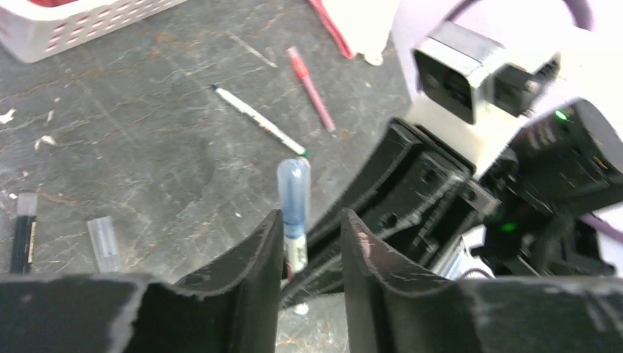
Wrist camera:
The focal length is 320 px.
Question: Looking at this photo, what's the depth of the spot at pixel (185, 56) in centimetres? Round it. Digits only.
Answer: 30

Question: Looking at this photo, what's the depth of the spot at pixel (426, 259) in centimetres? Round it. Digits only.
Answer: 19

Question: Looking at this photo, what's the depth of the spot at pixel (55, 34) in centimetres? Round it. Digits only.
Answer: 19

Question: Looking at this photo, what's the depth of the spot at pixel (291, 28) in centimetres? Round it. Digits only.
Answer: 42

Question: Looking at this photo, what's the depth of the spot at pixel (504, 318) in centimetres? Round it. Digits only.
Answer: 3

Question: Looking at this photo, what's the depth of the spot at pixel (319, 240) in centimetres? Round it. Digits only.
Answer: 19

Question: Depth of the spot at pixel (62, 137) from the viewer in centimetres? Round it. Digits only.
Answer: 22

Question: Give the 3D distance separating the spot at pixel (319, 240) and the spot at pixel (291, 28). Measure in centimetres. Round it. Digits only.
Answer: 33

